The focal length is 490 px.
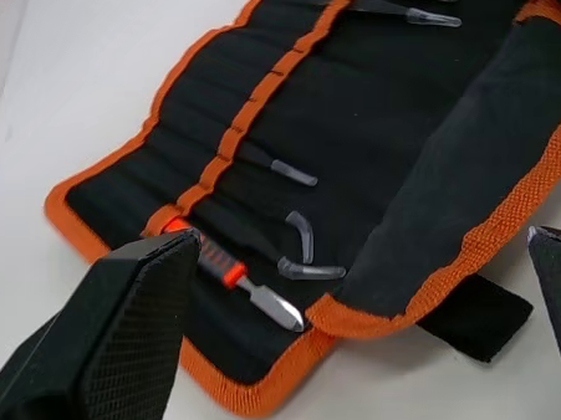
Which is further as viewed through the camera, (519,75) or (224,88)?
(224,88)

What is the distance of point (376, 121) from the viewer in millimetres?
194

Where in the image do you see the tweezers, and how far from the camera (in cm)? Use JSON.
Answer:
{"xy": [392, 8], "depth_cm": 21.9}

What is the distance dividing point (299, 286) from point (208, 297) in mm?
35

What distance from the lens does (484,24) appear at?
191 millimetres

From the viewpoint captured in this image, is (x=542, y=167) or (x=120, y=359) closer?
(x=120, y=359)

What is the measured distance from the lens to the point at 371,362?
0.145 metres

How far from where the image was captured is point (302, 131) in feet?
0.689

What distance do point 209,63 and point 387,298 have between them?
0.174 meters

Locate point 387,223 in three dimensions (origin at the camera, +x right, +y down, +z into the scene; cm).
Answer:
(3.6, 0.4, 16.2)

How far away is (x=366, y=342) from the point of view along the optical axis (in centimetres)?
14.9

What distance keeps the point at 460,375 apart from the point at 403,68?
12.6 cm

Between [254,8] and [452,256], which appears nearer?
[452,256]

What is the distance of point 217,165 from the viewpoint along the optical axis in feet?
0.734

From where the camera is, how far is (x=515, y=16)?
0.183 metres

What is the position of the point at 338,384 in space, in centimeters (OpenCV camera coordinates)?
(1.8, 5.2, 14.8)

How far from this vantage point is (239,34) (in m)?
0.268
